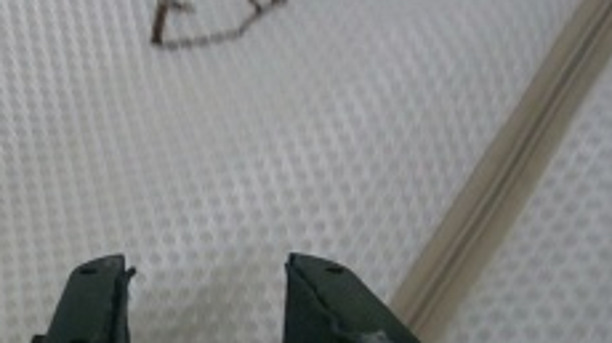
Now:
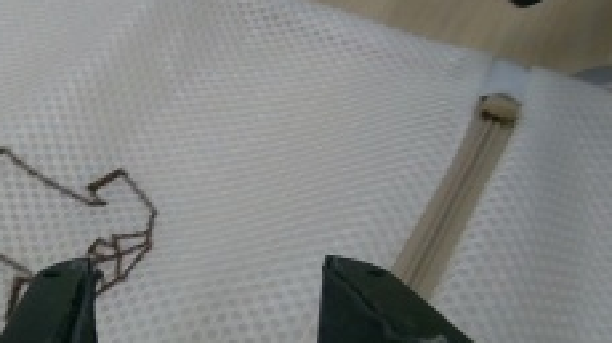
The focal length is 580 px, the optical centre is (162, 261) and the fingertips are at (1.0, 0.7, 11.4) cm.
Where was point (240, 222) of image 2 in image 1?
out of view
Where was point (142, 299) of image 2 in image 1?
[300, 25]
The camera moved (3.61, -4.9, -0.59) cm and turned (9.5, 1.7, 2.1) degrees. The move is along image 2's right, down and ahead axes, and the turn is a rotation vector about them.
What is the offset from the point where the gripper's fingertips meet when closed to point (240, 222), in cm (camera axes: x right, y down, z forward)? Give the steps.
Match in image 1: out of view, so can't triangulate
Depth by eye ≈ 18.4 cm
Right of the camera = (x - centre x) × depth / focal length = (240 - 162) × 18.4 / 580 = 2.5 cm
Down from the camera = (y - centre y) × depth / focal length = (222 - 261) × 18.4 / 580 = -1.2 cm
Offset = (right, down, depth) - fingertips = (2.5, -1.2, 18.4) - (1.0, 0.7, 11.4) = (1.5, -1.9, 7.0) cm
Is that point where the fingertips would close? no
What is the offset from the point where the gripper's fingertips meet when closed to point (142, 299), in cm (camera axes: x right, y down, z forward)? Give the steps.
Match in image 1: (300, 25)
Lens distortion: small
With the camera's turn undone = (300, 25) rotated by (-9.5, -1.7, -2.1) degrees = (269, 128)
Parallax in y = 128 - 299 = -171 px
Pixels from centre = 128 - 261 = -133 px
Depth = (focal length × move down - pixels from centre × move ahead) / parallax = (580 × (-4.9) - (-133) × (-0.59)) / (-171) = (-2842 - 78.47) / (-171) = -2920.47 / (-171) = 17.1 cm
Right of the camera = (x - centre x) × depth / focal length = (142 - 162) × 17.1 / 580 = -0.6 cm
Down from the camera = (y - centre y) × depth / focal length = (299 - 261) × 17.1 / 580 = 1.1 cm
Offset = (right, down, depth) - fingertips = (-0.6, 1.1, 17.1) - (1.0, 0.7, 11.4) = (-1.6, 0.4, 5.7) cm
Is that point where the fingertips would close? no
